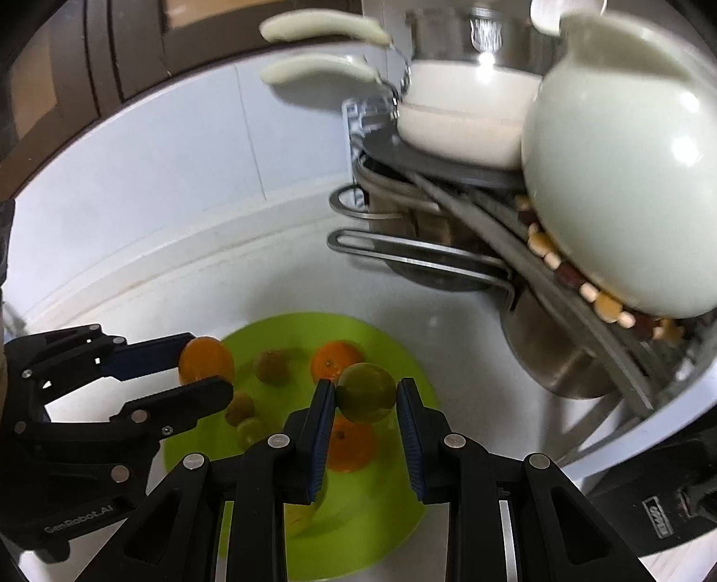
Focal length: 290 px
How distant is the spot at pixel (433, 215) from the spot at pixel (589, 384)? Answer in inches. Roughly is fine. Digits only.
8
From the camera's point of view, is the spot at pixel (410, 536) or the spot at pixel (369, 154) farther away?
spot at pixel (369, 154)
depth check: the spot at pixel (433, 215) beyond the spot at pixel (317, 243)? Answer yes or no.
No.
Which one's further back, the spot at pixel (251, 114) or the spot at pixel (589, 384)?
spot at pixel (251, 114)
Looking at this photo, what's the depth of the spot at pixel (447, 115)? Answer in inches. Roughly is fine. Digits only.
7
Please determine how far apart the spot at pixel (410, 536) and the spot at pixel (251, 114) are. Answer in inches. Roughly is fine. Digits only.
17
